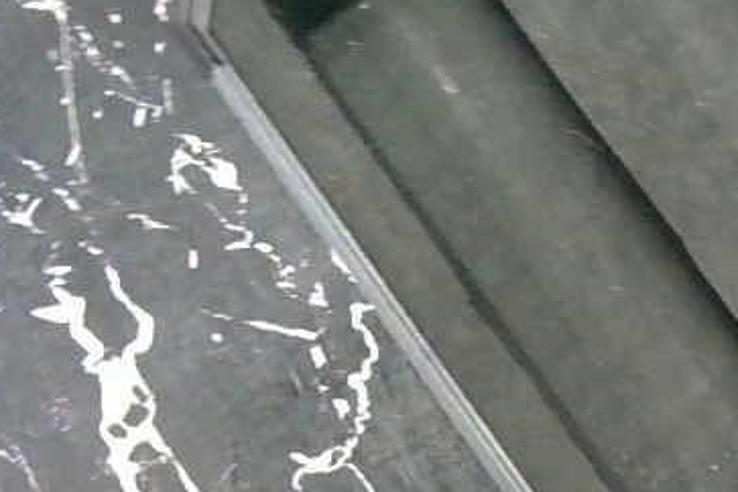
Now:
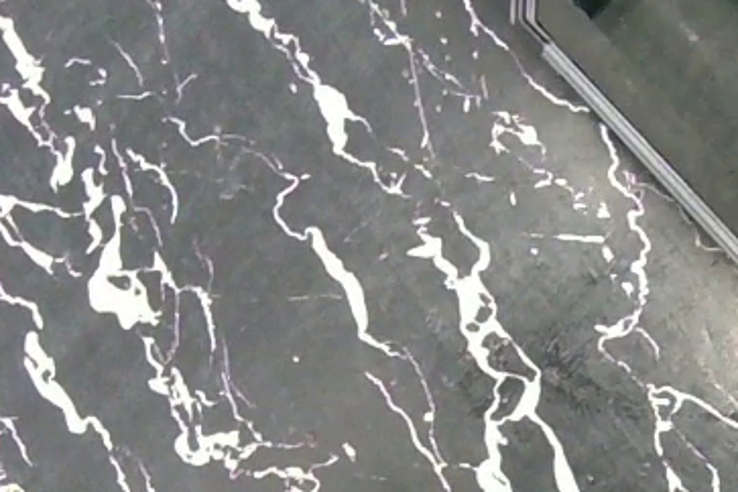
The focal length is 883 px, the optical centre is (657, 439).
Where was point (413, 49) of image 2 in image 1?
[68, 23]
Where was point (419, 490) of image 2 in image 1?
out of view
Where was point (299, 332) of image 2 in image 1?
out of view
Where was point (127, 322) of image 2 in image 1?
out of view
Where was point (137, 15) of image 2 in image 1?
out of view
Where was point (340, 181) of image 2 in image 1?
out of view
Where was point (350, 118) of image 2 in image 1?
out of view
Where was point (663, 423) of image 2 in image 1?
out of view
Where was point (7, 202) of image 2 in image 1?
out of view
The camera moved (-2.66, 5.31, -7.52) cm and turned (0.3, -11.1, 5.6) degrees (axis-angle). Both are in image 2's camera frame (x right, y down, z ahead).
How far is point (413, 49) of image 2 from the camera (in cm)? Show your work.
Same point in image 1: (68, 23)
Lens distortion: too large to triangulate
Depth ≈ 33.8 cm
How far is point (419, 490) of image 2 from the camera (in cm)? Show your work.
Same point in image 1: out of view, so can't triangulate
Depth ≈ 33.8 cm
